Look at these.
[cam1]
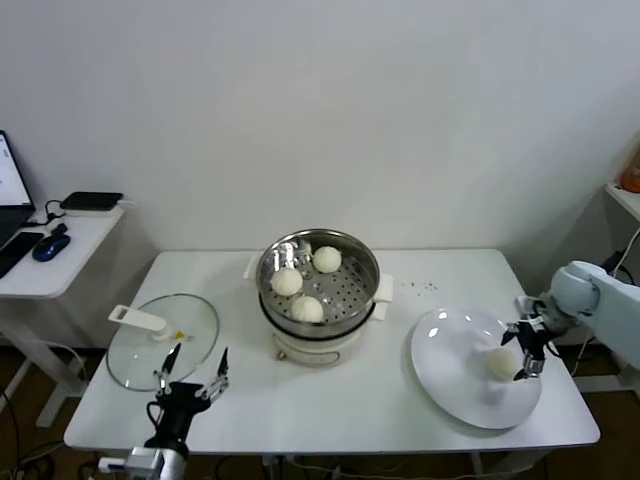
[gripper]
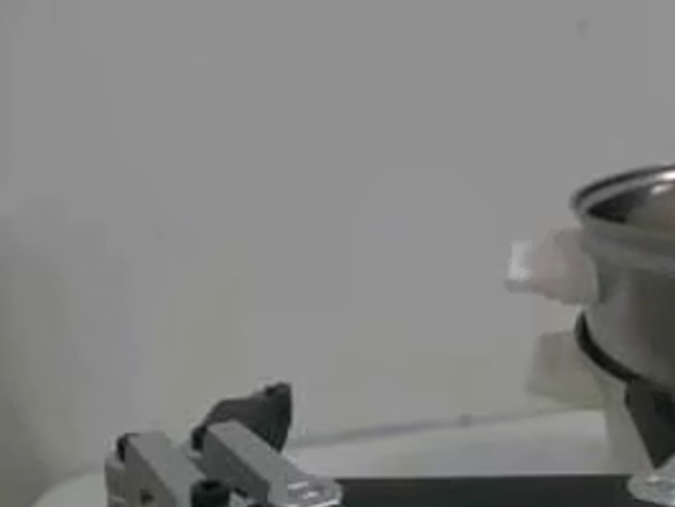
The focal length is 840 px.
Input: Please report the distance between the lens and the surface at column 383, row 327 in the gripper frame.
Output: 0.714 m
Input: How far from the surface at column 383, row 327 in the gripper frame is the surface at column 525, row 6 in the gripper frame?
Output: 0.288 m
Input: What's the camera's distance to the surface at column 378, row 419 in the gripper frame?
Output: 0.734 m
